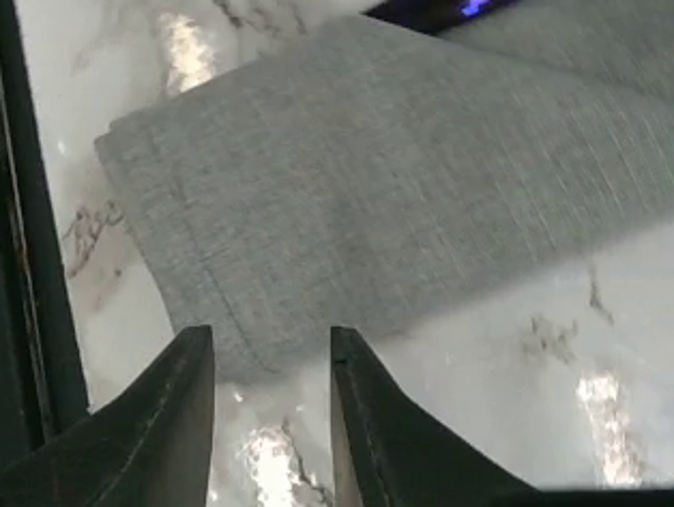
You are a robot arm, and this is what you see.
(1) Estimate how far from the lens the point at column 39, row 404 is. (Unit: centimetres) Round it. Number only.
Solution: 27
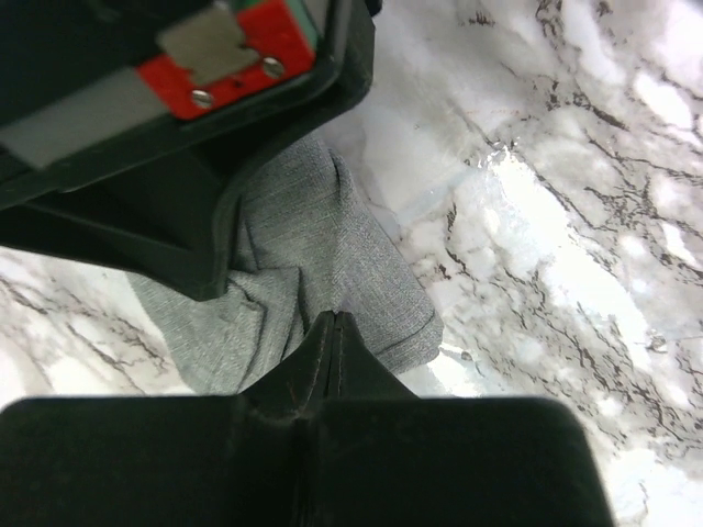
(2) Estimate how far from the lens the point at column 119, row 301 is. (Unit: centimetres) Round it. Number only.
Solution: 19
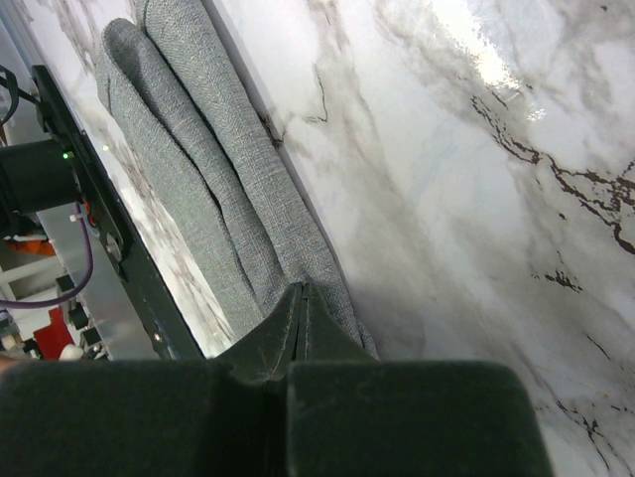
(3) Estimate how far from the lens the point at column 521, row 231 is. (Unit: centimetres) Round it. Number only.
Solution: 10
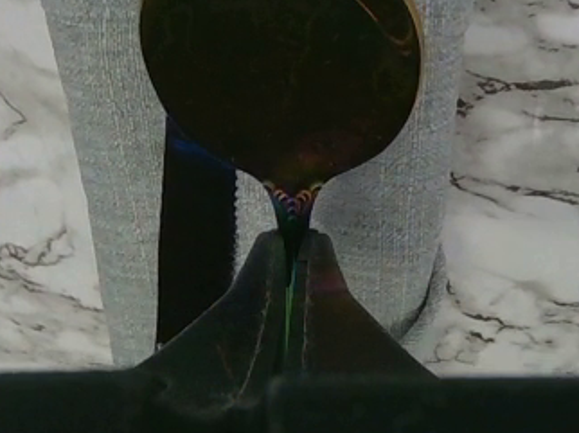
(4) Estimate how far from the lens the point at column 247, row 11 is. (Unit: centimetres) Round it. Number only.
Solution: 11
